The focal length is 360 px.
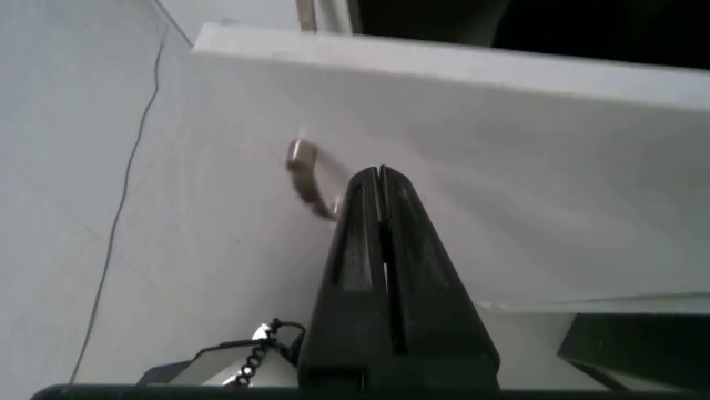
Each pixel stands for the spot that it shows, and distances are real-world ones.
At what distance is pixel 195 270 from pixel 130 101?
2.163ft

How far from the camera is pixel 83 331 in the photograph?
105.8 centimetres

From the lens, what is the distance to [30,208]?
1214 millimetres

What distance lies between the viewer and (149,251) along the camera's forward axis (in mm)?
1088

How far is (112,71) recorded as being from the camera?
130.4cm

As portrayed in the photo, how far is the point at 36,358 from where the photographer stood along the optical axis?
3.478ft

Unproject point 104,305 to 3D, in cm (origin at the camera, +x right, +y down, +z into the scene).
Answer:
(-73.8, 32.1, 106.9)

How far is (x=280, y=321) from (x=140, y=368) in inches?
16.74

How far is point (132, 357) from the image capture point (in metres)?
1.012

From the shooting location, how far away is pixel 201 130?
115.7cm

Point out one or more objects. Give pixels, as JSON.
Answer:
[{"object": "ajar white cabinet door", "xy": [533, 133]}]

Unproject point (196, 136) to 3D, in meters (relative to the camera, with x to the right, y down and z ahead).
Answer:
(-0.497, -0.195, 1.153)

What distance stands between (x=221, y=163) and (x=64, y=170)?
589mm

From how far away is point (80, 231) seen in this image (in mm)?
1150

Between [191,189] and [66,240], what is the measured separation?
0.460 metres
